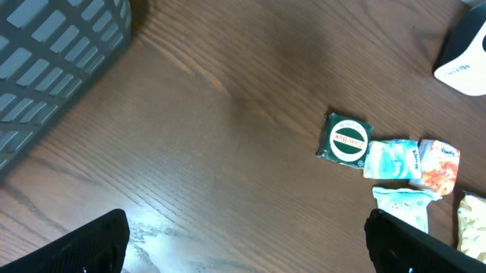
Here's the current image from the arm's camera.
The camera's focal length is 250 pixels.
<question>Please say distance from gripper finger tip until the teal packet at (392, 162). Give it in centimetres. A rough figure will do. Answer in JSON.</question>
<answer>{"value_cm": 31}</answer>
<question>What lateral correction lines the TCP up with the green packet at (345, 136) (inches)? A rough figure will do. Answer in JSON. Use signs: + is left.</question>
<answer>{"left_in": -5}</answer>
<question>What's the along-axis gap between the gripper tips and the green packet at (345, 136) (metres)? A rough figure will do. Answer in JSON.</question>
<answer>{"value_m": 0.23}</answer>
